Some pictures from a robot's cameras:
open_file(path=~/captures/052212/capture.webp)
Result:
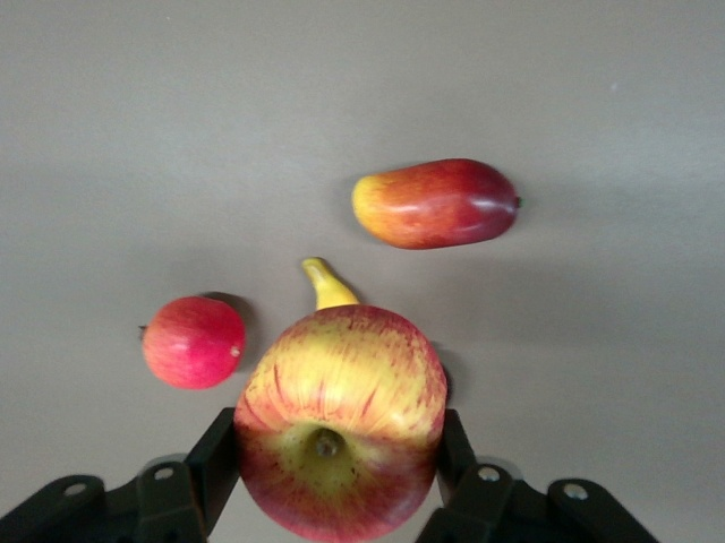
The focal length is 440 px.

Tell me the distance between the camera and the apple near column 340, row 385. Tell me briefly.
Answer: 122 millimetres, roughly.
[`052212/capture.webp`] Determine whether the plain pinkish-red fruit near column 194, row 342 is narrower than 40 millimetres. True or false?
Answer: false
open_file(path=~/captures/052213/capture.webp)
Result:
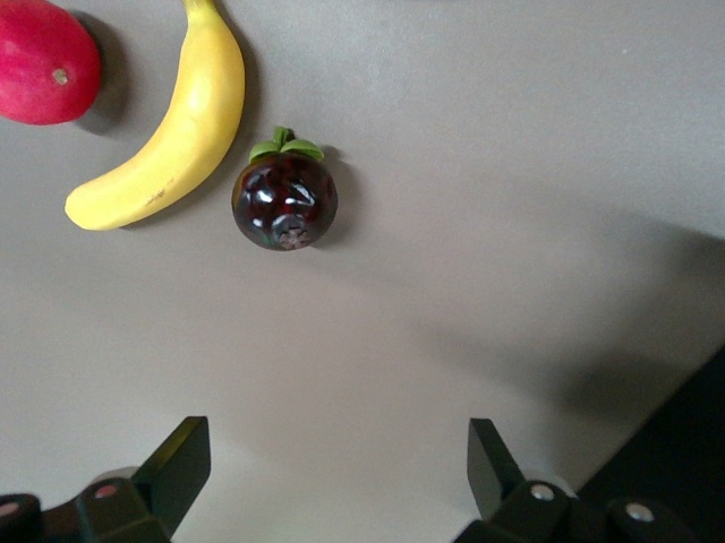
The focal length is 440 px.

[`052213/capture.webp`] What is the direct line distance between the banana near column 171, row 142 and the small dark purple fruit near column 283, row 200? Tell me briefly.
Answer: Straight line: 85 millimetres.
